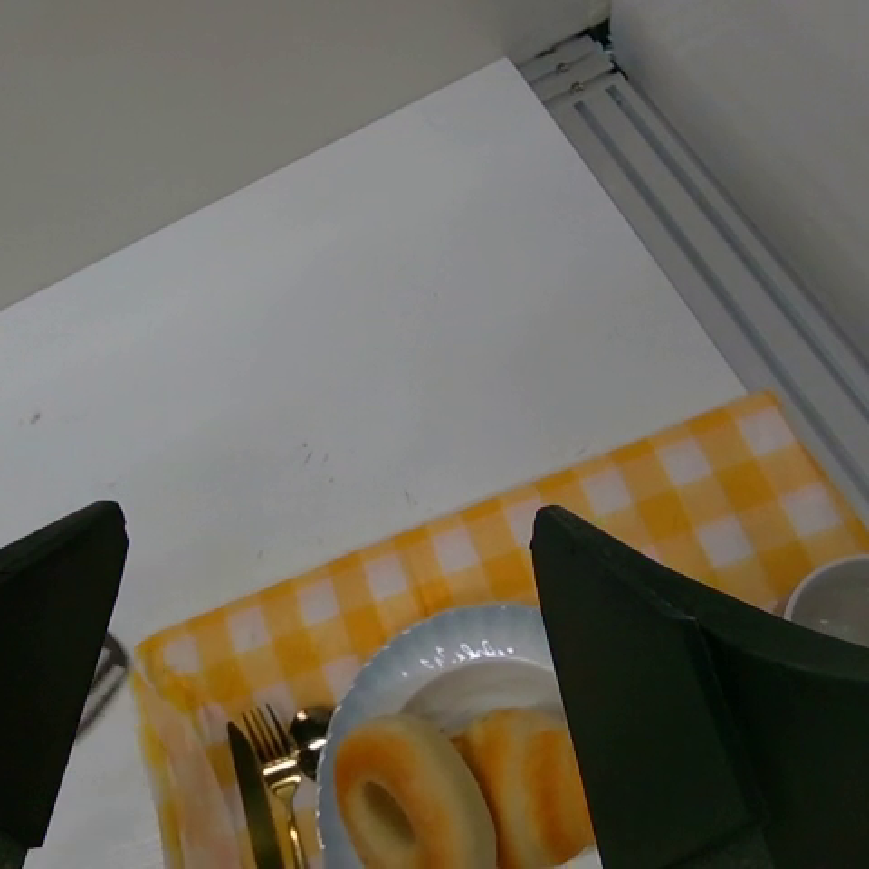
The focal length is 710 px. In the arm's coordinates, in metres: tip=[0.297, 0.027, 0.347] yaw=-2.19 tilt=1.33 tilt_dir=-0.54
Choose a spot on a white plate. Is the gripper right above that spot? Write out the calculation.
White plate: at (467, 661)
Spot straight below the gripper: (518, 680)
Error right in the picture ~ -0.028 m
Error up in the picture ~ 0.010 m
Picture right, in the arm's axes = (cos(yaw), sin(yaw)) = (cos(-2.19), sin(-2.19)) = (-0.580, -0.814)
Picture up, in the arm's axes = (-sin(yaw), cos(yaw)) = (0.814, -0.580)
Move = error right * picture right + error up * picture up = -0.028 * (-0.580, -0.814) + 0.010 * (0.814, -0.580) = (0.024, 0.017) m
Target = tip + move = (0.297, 0.027) + (0.024, 0.017) = (0.321, 0.044) m
Distance to move = sqrt(0.024**2 + 0.017**2) = 0.029 m
Lined up (within 0.02 m)? 0.029 >= 0.02, so no
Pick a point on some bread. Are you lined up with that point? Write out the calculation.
Bread: at (411, 804)
Spot straight below the gripper: (518, 680)
Error right in the picture ~ -0.048 m
Error up in the picture ~ -0.064 m
Picture right, in the arm's axes = (cos(yaw), sin(yaw)) = (cos(-2.19), sin(-2.19)) = (-0.580, -0.814)
Picture up, in the arm's axes = (-sin(yaw), cos(yaw)) = (0.814, -0.580)
Move = error right * picture right + error up * picture up = -0.048 * (-0.580, -0.814) + (-0.064) * (0.814, -0.580) = (-0.024, 0.076) m
Target = tip + move = (0.297, 0.027) + (-0.024, 0.076) = (0.273, 0.103) m
Distance to move = sqrt((-0.024)**2 + 0.076**2) = 0.080 m
Lined up (within 0.02 m)? 0.080 >= 0.02, so no
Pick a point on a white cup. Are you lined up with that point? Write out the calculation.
White cup: at (857, 598)
Spot straight below the gripper: (518, 680)
Error right in the picture ~ 0.170 m
Error up in the picture ~ 0.028 m
Picture right, in the arm's axes = (cos(yaw), sin(yaw)) = (cos(-2.19), sin(-2.19)) = (-0.580, -0.814)
Picture up, in the arm's axes = (-sin(yaw), cos(yaw)) = (0.814, -0.580)
Move = error right * picture right + error up * picture up = 0.170 * (-0.580, -0.814) + 0.028 * (0.814, -0.580) = (-0.076, -0.155) m
Target = tip + move = (0.297, 0.027) + (-0.076, -0.155) = (0.221, -0.128) m
Distance to move = sqrt((-0.076)**2 + (-0.155)**2) = 0.173 m
Lined up (within 0.02 m)? 0.173 >= 0.02, so no
